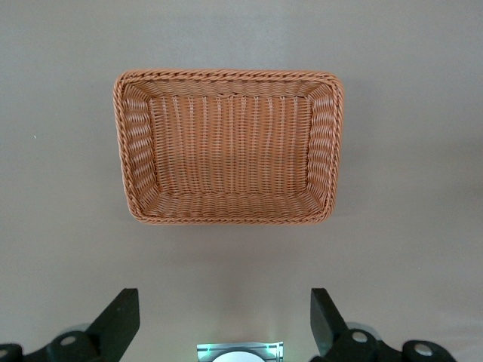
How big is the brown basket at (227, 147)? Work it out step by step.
Actual size: about 34.2 cm
Opposite edges: (118, 146), (340, 146)
Size in pixels = 340 - 118 = 222 px
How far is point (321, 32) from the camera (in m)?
0.465
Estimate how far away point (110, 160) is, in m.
0.518
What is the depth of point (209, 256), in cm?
57.8
